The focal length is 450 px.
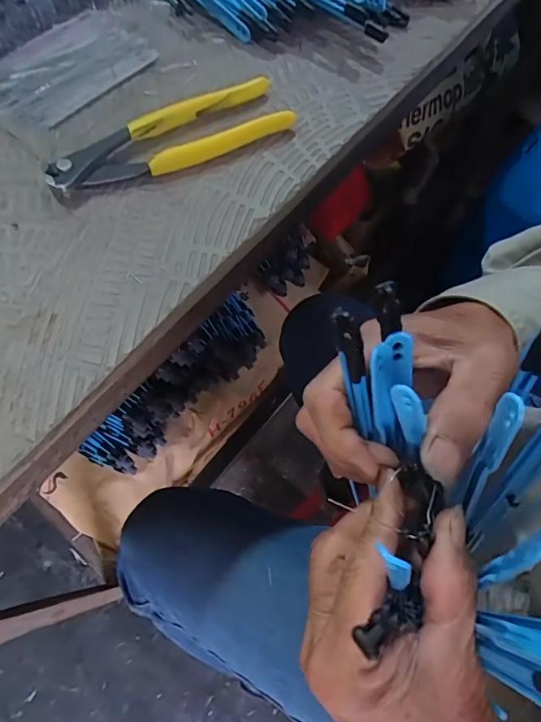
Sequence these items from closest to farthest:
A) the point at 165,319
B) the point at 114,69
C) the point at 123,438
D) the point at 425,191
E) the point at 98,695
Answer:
the point at 165,319, the point at 114,69, the point at 123,438, the point at 98,695, the point at 425,191

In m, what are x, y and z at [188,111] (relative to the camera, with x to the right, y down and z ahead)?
(-0.056, -0.170, 0.311)

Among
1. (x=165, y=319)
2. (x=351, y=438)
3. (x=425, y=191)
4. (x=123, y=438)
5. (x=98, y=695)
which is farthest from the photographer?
(x=425, y=191)

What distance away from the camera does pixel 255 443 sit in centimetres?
94.9

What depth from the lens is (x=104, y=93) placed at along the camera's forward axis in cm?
32.9

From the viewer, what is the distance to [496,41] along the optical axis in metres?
0.634

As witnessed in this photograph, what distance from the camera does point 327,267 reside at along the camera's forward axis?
1041mm

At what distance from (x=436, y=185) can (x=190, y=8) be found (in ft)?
3.405

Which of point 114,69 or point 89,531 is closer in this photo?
point 114,69

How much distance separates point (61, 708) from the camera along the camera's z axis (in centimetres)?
79.3

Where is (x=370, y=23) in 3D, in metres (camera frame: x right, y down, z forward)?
(0.072, -0.245, 0.330)

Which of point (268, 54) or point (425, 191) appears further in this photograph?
point (425, 191)

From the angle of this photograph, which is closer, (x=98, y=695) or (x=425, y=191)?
(x=98, y=695)

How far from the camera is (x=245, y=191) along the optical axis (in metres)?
0.297

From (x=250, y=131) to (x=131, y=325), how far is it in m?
0.156

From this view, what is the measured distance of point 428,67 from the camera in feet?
1.141

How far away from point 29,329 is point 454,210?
133.3 cm

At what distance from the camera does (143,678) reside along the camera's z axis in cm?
82.5

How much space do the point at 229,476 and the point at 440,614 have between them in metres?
0.799

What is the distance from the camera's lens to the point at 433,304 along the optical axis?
25.8 centimetres

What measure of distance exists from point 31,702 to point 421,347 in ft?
3.219

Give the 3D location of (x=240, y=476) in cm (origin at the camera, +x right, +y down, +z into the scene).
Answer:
(-6.2, 24.1, 95.3)

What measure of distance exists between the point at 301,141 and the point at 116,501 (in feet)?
2.210
